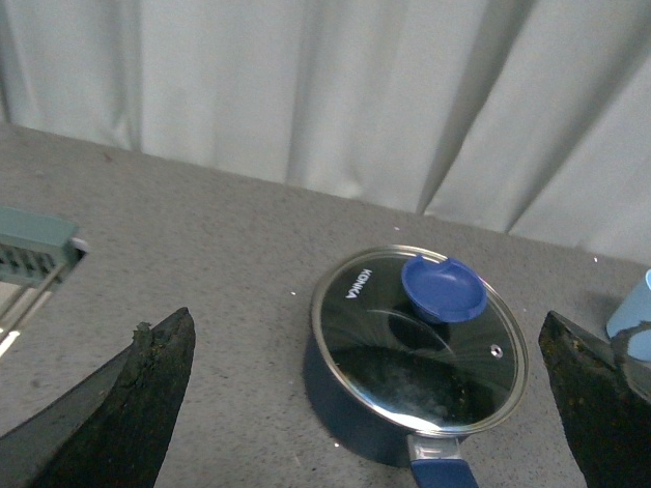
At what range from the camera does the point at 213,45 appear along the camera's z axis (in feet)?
1.52

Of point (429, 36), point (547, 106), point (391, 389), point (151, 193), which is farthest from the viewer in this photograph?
point (151, 193)

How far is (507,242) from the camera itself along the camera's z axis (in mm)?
576

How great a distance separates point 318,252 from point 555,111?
31.9 cm

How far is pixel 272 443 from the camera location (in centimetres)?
31.9

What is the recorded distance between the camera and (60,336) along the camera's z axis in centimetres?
35.7

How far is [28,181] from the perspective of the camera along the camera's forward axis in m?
0.49

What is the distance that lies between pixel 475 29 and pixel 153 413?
1.491 feet

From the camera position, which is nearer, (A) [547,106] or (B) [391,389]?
(B) [391,389]

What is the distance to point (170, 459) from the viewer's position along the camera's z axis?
11.68 inches

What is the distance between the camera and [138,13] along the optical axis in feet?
1.52

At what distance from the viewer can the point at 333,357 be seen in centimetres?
28.4

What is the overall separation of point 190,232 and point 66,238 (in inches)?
4.95

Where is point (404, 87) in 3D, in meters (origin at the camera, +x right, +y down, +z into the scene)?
(0.088, -0.173, 0.460)

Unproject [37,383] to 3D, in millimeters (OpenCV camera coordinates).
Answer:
(-229, 111, 324)

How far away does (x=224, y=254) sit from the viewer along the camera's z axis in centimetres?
46.2

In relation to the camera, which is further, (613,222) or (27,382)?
(613,222)

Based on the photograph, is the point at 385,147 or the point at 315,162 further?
the point at 315,162

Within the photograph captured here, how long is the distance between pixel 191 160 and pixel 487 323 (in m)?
0.44

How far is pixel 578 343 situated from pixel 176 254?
42.3cm

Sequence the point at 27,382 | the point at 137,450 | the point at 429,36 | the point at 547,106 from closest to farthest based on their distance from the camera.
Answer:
the point at 137,450, the point at 27,382, the point at 429,36, the point at 547,106

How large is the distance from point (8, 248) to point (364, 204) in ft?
1.40

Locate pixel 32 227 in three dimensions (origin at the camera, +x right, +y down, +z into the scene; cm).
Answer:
(-31.4, -1.8, 43.9)
